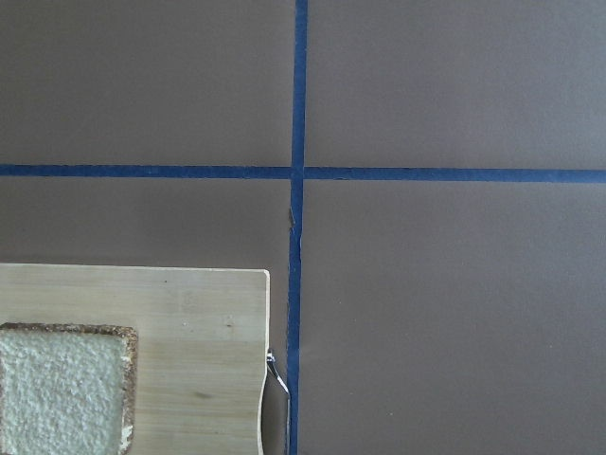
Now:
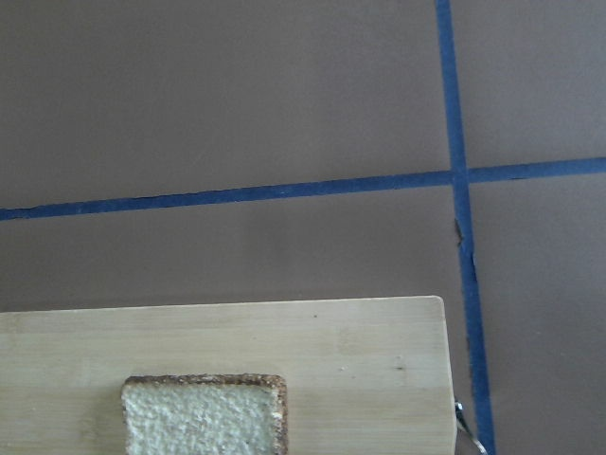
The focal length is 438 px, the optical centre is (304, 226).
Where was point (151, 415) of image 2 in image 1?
[21, 355]
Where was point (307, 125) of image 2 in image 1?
[174, 114]
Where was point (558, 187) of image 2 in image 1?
[371, 189]
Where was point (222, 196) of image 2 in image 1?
[96, 171]
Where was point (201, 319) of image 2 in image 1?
[69, 278]
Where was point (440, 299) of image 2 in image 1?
[267, 272]
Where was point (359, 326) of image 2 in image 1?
[200, 291]
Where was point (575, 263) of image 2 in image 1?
[375, 251]
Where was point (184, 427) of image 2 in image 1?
[49, 365]
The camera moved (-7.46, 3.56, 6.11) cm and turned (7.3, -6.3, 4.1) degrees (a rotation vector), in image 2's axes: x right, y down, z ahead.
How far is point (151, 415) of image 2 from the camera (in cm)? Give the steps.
In image 1: (21, 355)
Lens distortion: small
Corrected for the turn = (21, 355) rotated by (-7.3, 6.3, -4.1) degrees = (85, 426)
Disparity in x = 85 - 151 = -66 px
Pixels from centre = 85 - 304 = -219 px
Depth = (focal length * move right - pixels from centre * move ahead) / disparity = (438 * (-7.46) - (-219) * 6.11) / (-66) = (-3267.48 - (-1338.09)) / (-66) = -1929.39 / (-66) = 29.2 cm
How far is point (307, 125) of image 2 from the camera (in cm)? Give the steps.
In image 1: (174, 114)
Lens distortion: small
Corrected for the turn = (174, 114) rotated by (-7.3, 6.3, -4.1) degrees = (222, 181)
Disparity in x = 222 - 307 = -85 px
Pixels from centre = 222 - 304 = -82 px
Depth = (focal length * move right - pixels from centre * move ahead) / disparity = (438 * (-7.46) - (-82) * 6.11) / (-85) = (-3267.48 - (-501.02)) / (-85) = -2766.46 / (-85) = 32.5 cm
